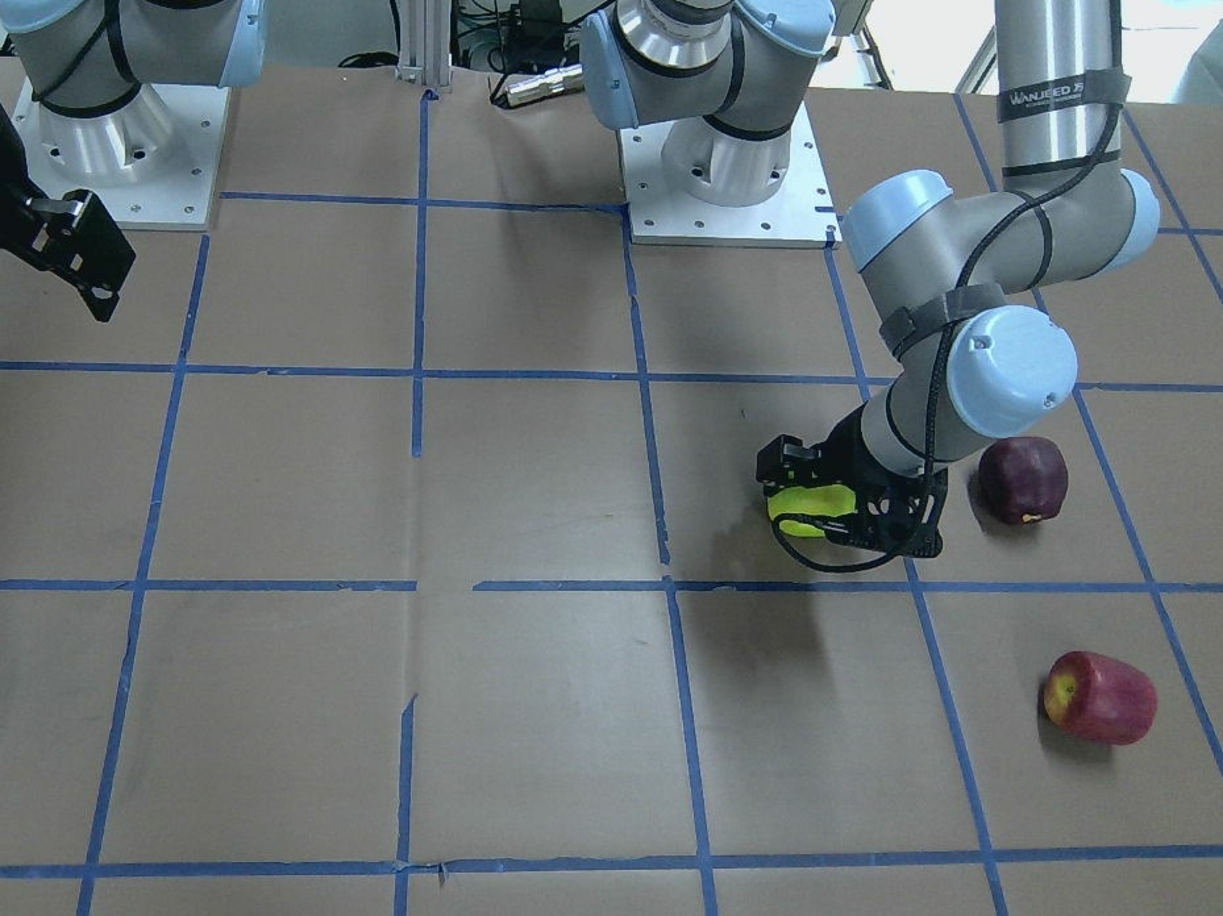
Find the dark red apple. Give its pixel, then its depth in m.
(1020, 478), 0.871 m
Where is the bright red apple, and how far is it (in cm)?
(1098, 696), 76.2 cm
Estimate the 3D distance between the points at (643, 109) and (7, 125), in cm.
64.3
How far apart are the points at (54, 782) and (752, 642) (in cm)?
61.0
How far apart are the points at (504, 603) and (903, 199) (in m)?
0.466
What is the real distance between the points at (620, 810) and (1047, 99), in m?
0.622
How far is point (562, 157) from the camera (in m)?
1.137
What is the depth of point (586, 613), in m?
0.843
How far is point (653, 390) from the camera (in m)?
0.980
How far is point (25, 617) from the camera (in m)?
0.819
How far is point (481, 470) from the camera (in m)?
0.916
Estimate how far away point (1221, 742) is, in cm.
81.2
